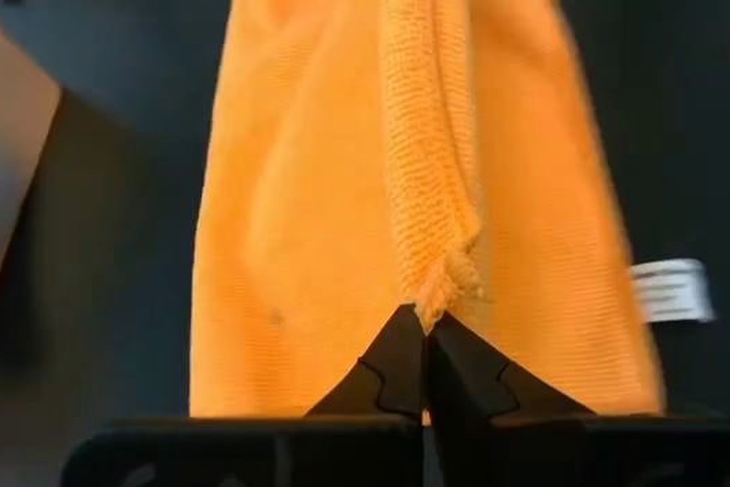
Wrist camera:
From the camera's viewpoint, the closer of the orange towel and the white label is the white label.
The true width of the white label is 2.3cm.
